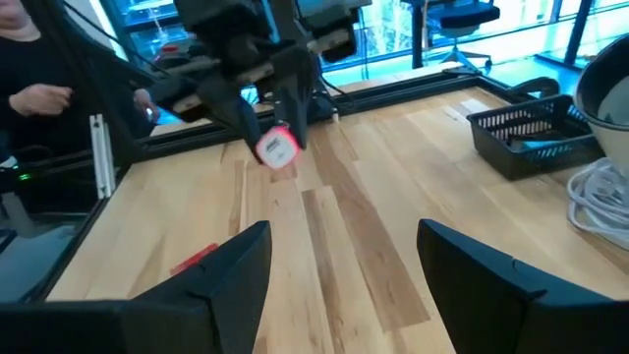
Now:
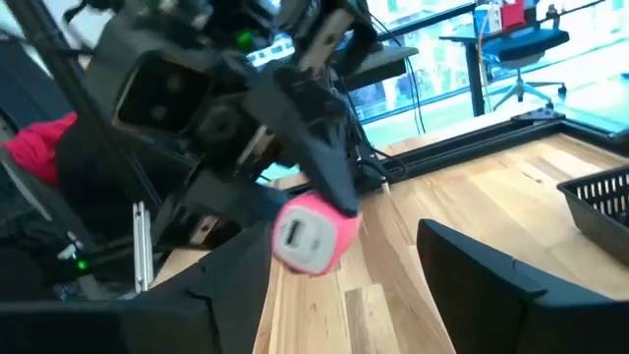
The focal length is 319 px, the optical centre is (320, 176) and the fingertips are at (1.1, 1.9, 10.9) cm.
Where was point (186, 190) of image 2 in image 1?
[200, 78]
